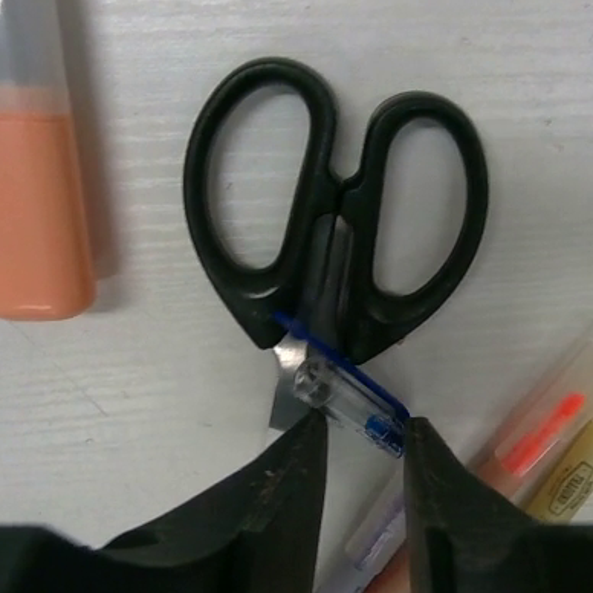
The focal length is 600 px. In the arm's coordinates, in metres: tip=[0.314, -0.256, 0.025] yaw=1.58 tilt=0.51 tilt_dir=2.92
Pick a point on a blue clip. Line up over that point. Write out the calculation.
Blue clip: pixel (347, 399)
Spot straight below the gripper: (362, 423)
Offset right in the picture ≈ -0.004 m
Offset up in the picture ≈ 0.007 m
Picture right, in the arm's axes = (cos(yaw), sin(yaw)) = (cos(1.58), sin(1.58)) = (-0.009, 1.000)
Picture up, in the arm's axes = (-sin(yaw), cos(yaw)) = (-1.000, -0.009)
Move = offset right × picture right + offset up × picture up = -0.004 × (-0.009, 1.000) + 0.007 × (-1.000, -0.009) = (-0.007, -0.004) m
New position = tip + move = (0.314, -0.256) + (-0.007, -0.004) = (0.307, -0.260) m
Distance to move = √((-0.007)² + (-0.004)²) = 0.008 m
Lined up already (within 0.02 m)? 0.008 < 0.02, so yes
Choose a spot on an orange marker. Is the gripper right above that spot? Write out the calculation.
Orange marker: pixel (17, 182)
Spot straight below the gripper: (362, 423)
Offset right in the picture ≈ -0.065 m
Offset up in the picture ≈ 0.061 m
Picture right, in the arm's axes = (cos(yaw), sin(yaw)) = (cos(1.58), sin(1.58)) = (-0.009, 1.000)
Picture up, in the arm's axes = (-sin(yaw), cos(yaw)) = (-1.000, -0.009)
Move = offset right × picture right + offset up × picture up = -0.065 × (-0.009, 1.000) + 0.061 × (-1.000, -0.009) = (-0.060, -0.066) m
New position = tip + move = (0.314, -0.256) + (-0.060, -0.066) = (0.254, -0.322) m
Distance to move = √((-0.060)² + (-0.066)²) = 0.089 m
Lined up (within 0.02 m)? 0.089 ≥ 0.02, so no
